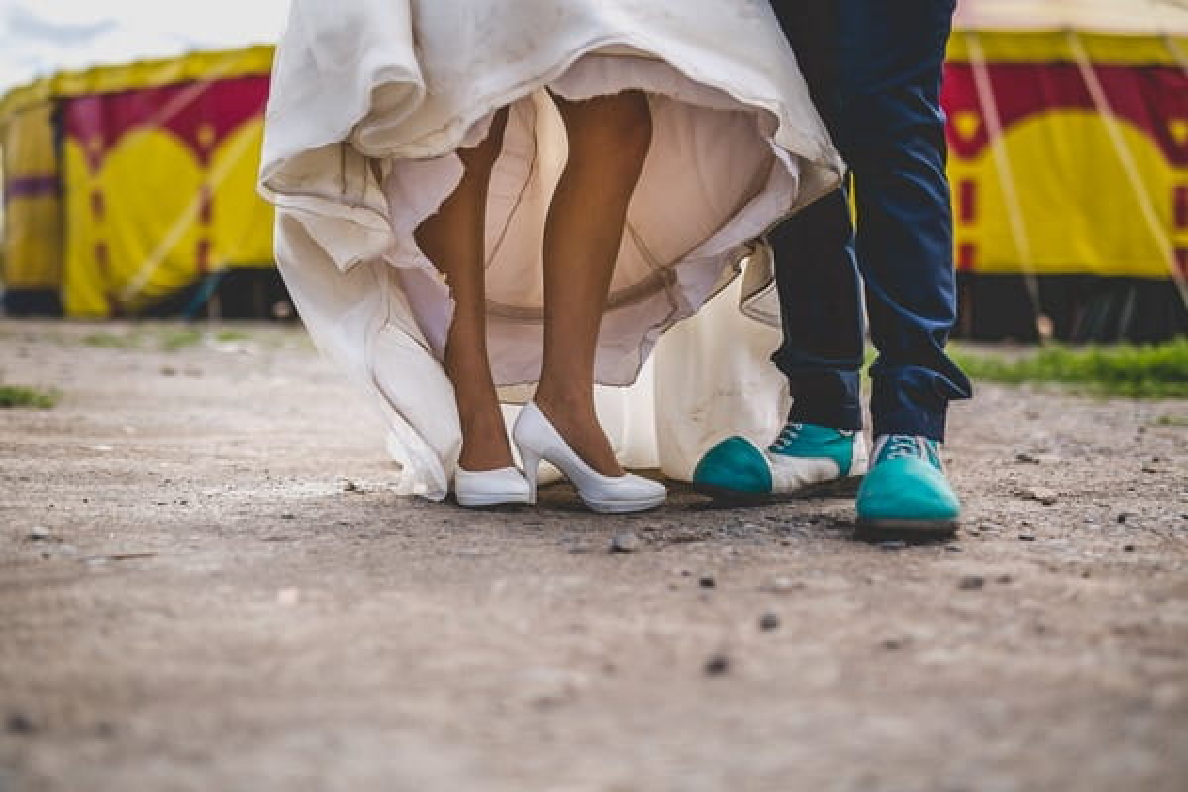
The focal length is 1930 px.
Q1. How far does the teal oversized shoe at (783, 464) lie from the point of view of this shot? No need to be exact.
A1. Around 8 feet.

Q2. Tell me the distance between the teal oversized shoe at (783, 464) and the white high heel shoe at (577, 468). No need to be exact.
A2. I get 1 foot.

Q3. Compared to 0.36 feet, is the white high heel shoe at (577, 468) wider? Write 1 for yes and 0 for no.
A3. 0

